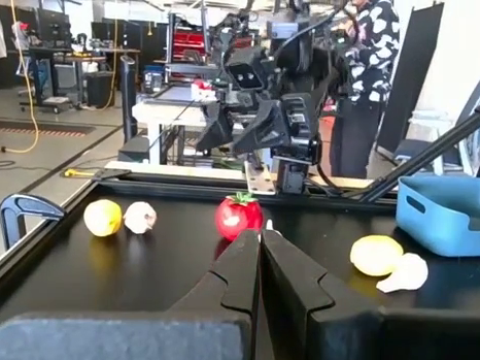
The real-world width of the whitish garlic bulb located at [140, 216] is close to 44 mm.
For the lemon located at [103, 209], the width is 50 mm.
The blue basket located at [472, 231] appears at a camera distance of 453 mm.
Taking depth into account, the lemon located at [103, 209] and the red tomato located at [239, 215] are 189 mm apart.
